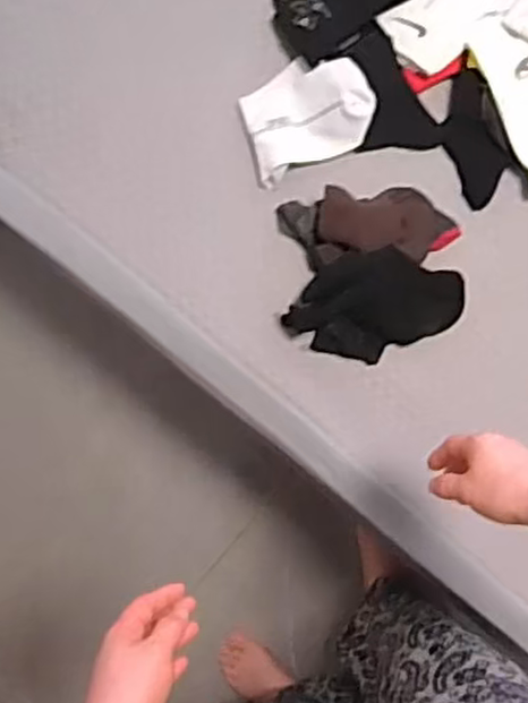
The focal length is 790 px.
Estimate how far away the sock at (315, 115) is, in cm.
85.9
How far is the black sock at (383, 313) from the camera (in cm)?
86.2
